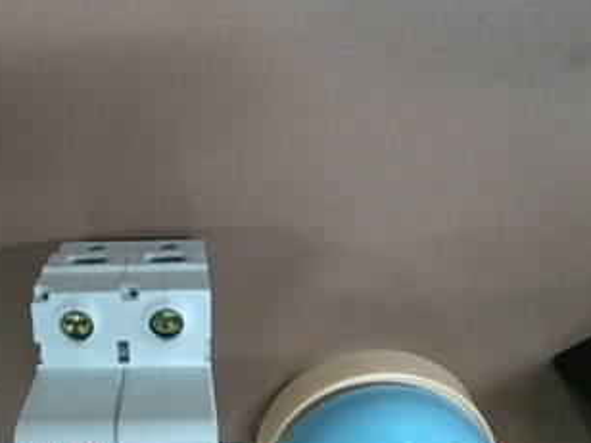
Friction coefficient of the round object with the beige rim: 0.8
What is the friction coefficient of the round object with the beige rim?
Its friction coefficient is 0.8.
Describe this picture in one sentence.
A white two-pole circuit breaker and a round, glossy blue object with a beige rim are on a plain brownish surface, with part of a black object at the right edge.
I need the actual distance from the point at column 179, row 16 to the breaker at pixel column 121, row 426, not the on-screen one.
9.5 cm
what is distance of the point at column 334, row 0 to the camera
17.7 cm
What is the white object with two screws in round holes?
A circuit breaker
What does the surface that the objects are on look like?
It is a plain, brownish-grey surface.
